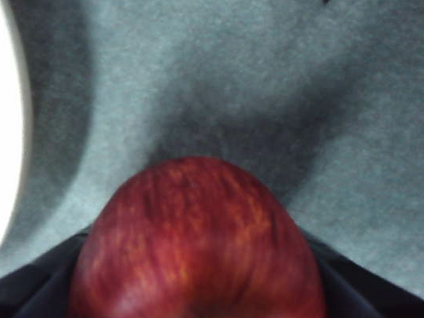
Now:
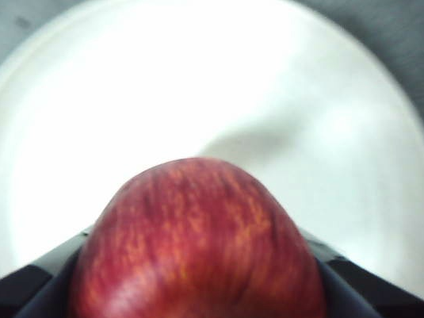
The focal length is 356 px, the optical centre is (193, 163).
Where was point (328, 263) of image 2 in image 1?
on the gripper
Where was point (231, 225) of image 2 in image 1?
moved
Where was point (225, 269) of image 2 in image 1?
moved
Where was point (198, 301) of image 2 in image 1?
moved
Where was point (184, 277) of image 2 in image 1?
moved
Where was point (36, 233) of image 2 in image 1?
out of view
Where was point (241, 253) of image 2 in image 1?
moved
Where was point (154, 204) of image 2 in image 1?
moved
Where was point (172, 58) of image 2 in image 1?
out of view
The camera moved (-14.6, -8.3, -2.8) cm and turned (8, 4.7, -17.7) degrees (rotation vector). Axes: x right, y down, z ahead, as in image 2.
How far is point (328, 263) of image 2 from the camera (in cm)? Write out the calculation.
In image 1: it moves with the camera, so can't triangulate
Estimated depth ≈ 10.0 cm
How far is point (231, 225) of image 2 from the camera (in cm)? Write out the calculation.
In image 1: it moved, so can't triangulate
Estimated depth ≈ 8.0 cm
